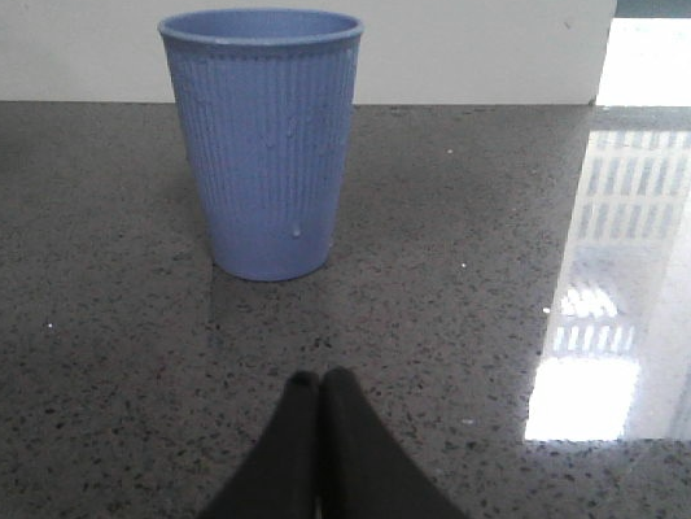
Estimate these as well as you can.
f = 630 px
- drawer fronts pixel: Not visible
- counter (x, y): (61, 340)
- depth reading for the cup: 0.229m
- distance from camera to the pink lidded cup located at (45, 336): Not found
